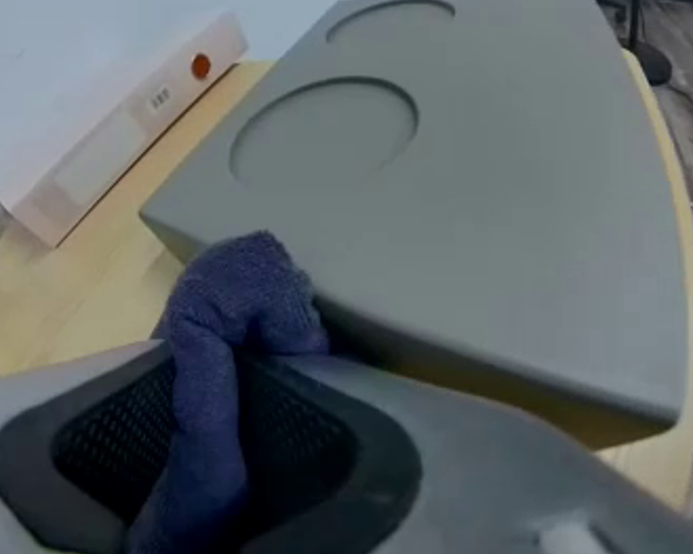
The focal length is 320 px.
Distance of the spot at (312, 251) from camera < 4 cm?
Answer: Nope
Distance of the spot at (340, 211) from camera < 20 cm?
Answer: Yep
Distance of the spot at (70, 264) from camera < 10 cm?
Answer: Nope
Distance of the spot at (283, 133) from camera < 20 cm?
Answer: Yep
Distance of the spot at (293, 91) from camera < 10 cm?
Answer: Nope
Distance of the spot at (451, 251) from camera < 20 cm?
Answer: Yep
